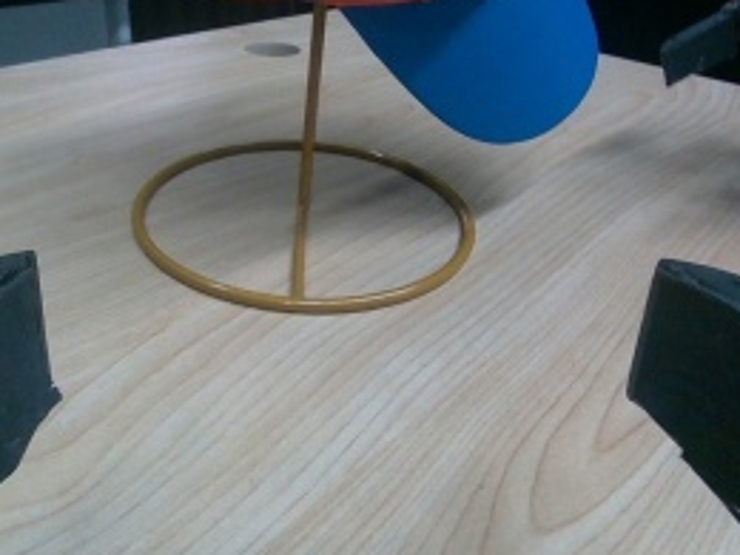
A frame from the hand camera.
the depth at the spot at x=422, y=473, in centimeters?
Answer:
The spot at x=422, y=473 sits about 17.7 cm away.
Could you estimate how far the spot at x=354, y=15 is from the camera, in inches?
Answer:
8.9 in or so.
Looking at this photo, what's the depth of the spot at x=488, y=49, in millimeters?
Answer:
251 mm.
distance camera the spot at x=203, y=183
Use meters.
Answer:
0.309 m or so.
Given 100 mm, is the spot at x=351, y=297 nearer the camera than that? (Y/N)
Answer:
N
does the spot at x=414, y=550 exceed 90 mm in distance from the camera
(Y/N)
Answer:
Y
